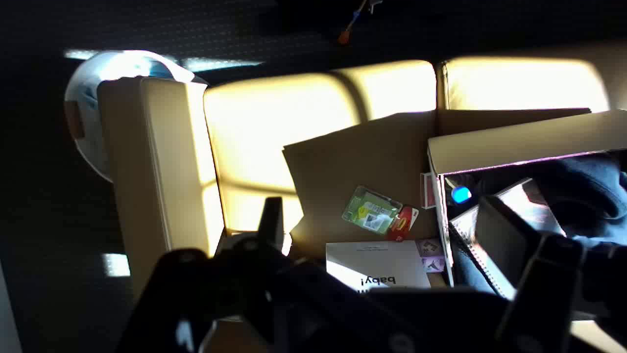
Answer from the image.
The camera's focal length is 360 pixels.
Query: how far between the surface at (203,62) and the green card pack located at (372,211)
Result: 85.5 cm
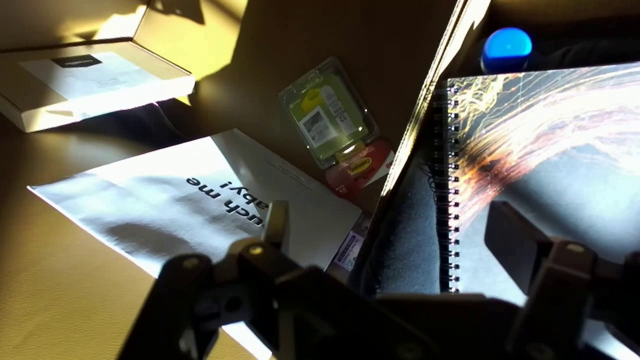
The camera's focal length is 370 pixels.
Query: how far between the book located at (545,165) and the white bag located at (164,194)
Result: 32.4 cm
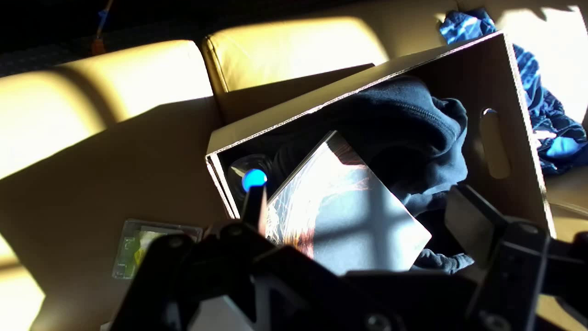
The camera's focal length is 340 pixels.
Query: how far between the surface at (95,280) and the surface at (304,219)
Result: 39.3 cm
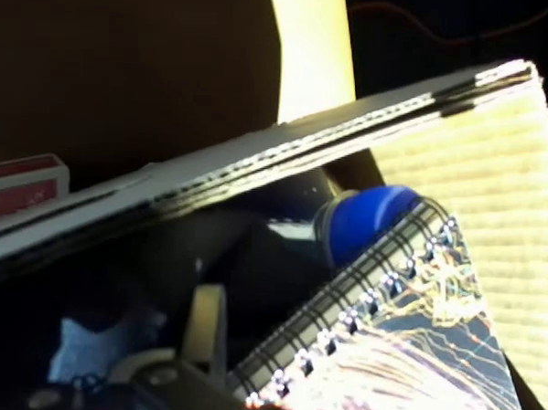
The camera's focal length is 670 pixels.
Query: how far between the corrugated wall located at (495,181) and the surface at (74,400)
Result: 16.5 cm
